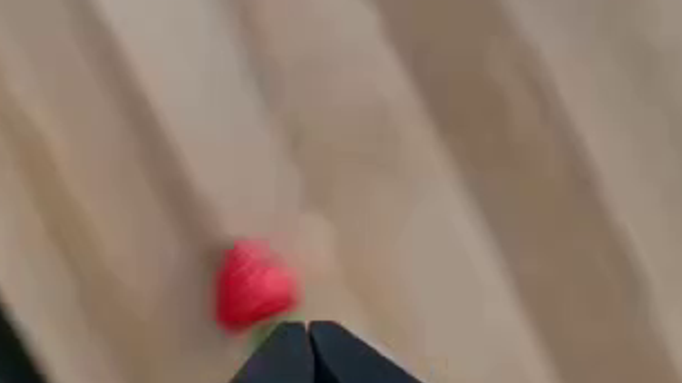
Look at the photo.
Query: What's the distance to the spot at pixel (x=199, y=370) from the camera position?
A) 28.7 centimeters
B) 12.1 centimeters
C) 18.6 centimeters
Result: A)
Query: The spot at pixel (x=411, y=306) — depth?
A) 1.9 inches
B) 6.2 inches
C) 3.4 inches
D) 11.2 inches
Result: D)
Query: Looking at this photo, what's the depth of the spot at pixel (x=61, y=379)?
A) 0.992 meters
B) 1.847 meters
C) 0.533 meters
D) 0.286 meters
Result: D)
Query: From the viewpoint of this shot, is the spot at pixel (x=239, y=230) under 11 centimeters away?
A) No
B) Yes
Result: A)
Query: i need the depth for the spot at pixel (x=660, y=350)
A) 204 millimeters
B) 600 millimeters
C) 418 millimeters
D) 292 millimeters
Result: D)
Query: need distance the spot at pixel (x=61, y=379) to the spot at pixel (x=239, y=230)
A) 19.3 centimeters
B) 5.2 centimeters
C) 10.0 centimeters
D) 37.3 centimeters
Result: C)
